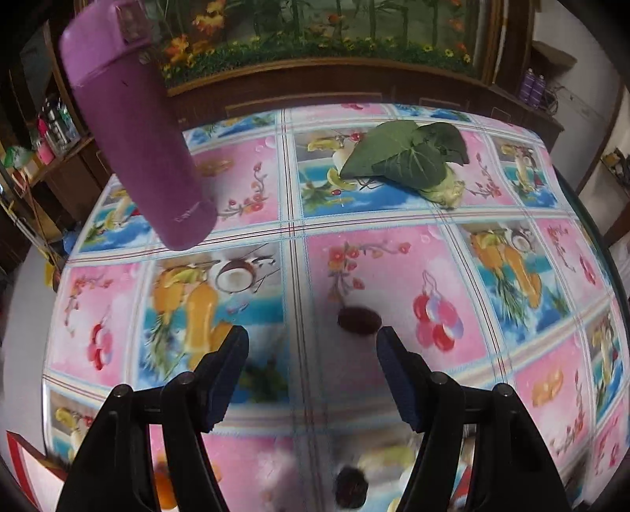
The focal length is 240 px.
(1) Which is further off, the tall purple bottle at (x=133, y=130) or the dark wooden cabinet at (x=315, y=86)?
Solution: That would be the dark wooden cabinet.
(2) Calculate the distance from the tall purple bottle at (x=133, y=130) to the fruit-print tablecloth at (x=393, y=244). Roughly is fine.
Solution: It comes to 21 centimeters.
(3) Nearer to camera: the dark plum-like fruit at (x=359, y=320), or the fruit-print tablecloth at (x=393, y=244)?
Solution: The dark plum-like fruit is nearer.
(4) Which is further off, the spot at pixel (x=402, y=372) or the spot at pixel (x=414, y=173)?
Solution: That's the spot at pixel (x=414, y=173).
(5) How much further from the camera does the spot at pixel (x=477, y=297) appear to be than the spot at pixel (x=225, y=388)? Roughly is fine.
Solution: Just about 8 centimeters.
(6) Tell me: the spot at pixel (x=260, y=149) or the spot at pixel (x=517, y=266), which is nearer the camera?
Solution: The spot at pixel (x=517, y=266) is closer.
